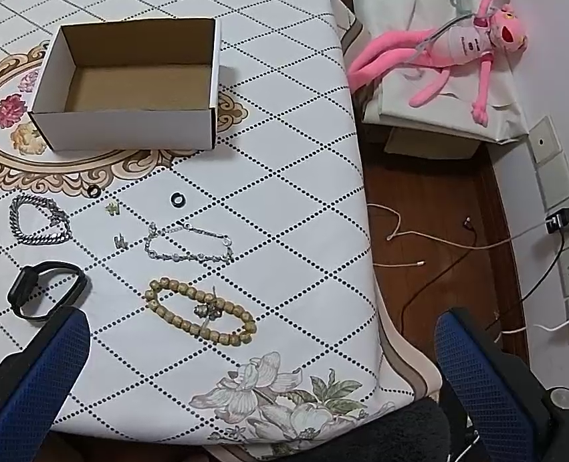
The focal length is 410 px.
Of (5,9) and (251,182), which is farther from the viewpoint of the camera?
(5,9)

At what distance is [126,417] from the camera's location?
308 millimetres

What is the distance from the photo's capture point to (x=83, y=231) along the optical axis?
35.4cm

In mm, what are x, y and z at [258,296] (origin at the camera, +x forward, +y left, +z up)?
(361, 23, -58)

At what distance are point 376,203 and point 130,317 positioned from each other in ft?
2.192

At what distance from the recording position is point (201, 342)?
341mm

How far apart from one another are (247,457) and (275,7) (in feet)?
1.714

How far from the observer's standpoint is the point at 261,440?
1.061 feet

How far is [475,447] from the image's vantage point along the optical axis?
753 millimetres

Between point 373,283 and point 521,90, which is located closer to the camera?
point 373,283

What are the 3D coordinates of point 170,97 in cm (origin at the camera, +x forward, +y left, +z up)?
(41.1, 12.2, 14.1)

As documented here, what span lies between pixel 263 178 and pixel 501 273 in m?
0.703

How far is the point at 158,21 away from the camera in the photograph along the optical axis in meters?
0.365

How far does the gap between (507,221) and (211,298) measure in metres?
0.758

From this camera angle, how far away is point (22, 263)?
1.096 ft

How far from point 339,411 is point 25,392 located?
31.1 cm

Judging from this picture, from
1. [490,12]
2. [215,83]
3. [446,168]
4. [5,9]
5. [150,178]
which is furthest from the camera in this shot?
[446,168]

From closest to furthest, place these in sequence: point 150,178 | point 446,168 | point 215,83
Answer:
1. point 215,83
2. point 150,178
3. point 446,168

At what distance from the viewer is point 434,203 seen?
0.916m

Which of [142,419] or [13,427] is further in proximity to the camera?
[142,419]

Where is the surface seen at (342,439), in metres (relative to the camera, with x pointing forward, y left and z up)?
(0.334, -0.053, -0.187)

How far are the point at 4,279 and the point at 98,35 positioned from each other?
0.880ft

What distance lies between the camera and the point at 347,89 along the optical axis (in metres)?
0.454
